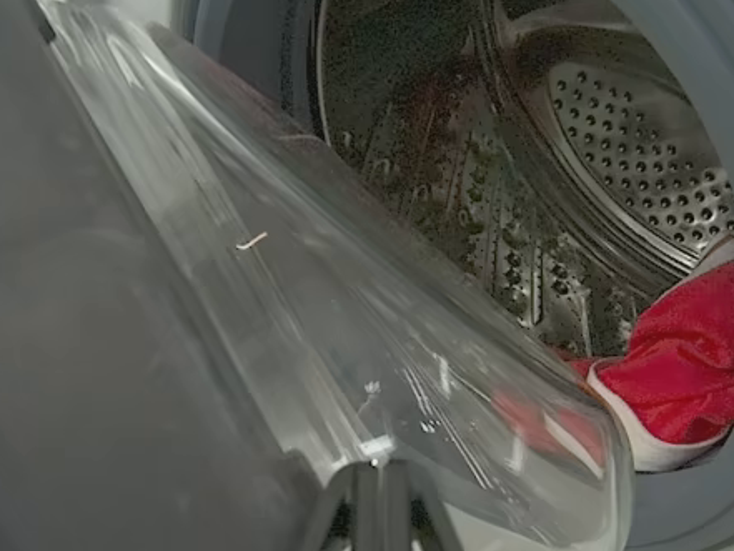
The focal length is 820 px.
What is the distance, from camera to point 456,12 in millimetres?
694

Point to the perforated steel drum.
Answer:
[624,153]

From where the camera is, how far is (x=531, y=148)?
29.97 inches

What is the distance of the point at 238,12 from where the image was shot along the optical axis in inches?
15.09

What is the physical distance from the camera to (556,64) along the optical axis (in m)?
0.721

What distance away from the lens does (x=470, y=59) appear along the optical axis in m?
0.731

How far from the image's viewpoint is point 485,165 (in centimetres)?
73.9
